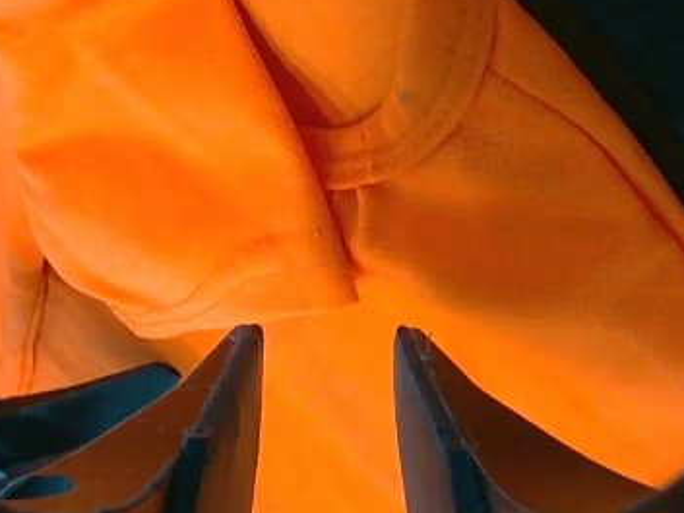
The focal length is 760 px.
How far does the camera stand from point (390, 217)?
6.40 inches

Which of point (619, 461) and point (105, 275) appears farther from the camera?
point (105, 275)

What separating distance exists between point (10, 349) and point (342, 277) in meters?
0.276

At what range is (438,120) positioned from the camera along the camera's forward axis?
0.141 m

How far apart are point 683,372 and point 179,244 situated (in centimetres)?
13.2

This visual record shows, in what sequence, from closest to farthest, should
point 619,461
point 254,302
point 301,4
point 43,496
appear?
point 43,496 → point 301,4 → point 619,461 → point 254,302

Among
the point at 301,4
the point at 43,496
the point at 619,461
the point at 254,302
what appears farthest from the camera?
the point at 254,302

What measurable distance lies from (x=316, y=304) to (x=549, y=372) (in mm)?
58

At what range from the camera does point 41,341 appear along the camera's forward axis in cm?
37.2

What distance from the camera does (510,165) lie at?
0.458 feet

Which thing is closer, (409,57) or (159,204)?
(409,57)

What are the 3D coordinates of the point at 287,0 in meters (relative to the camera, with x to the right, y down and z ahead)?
(-0.011, -0.050, 0.148)

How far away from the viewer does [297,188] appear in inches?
6.77

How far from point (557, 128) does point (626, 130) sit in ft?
0.037

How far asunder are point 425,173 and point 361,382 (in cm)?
8.8

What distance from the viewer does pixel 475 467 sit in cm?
8.0

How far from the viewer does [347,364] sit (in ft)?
0.722

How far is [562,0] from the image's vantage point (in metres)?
0.121

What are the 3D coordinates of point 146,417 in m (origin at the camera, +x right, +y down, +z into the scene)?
(-0.025, 0.021, 0.097)

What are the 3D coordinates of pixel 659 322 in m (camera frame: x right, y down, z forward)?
(0.059, 0.012, 0.140)

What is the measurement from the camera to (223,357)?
0.124 m

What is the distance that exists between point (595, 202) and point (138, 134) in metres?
0.118

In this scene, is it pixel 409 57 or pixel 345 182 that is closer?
pixel 409 57
